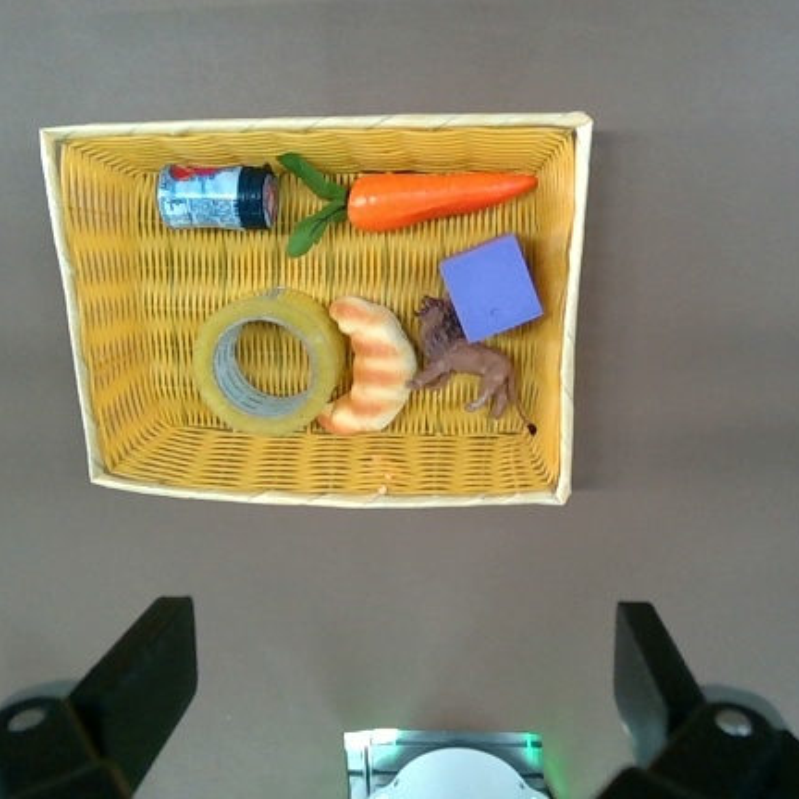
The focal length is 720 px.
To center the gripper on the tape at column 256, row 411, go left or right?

left

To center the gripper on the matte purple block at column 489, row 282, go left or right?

right

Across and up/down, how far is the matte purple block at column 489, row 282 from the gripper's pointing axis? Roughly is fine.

right by 4 centimeters / up by 7 centimeters

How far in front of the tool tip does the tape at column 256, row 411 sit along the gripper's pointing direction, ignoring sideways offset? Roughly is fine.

41 centimeters

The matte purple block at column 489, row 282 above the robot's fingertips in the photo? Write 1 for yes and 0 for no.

1

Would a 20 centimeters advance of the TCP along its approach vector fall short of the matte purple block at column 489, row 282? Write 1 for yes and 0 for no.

1

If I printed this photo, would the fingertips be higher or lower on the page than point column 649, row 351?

lower

